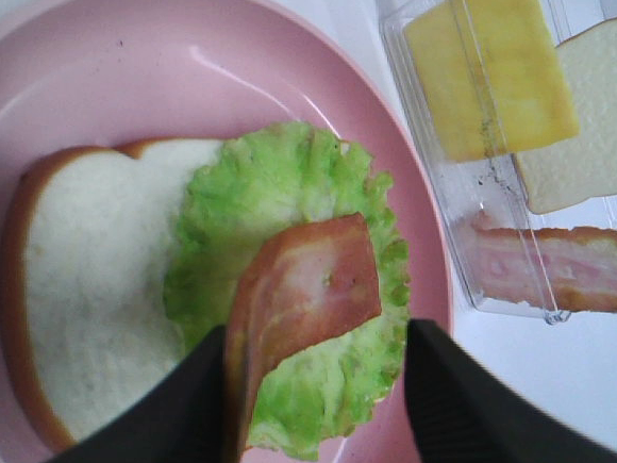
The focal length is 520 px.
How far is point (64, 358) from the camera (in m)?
0.138
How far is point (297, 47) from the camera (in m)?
0.202
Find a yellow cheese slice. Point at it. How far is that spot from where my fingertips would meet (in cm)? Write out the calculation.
Where the fingertips would meet: at (319, 359), depth ≈ 12.1 cm
Yellow cheese slice: at (485, 59), depth ≈ 25.0 cm
Forward = object depth - fingertip depth = 25.0 - 12.1 = 12.9 cm
Right of the fingertips ≈ 7.9 cm
Down from the fingertips ≈ -10.9 cm
Straight-line distance = sqrt(forward^2 + right^2 + down^2) = sqrt(12.9^2 + 7.9^2 + (-10.9)^2) = 18.6 cm
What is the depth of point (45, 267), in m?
0.136
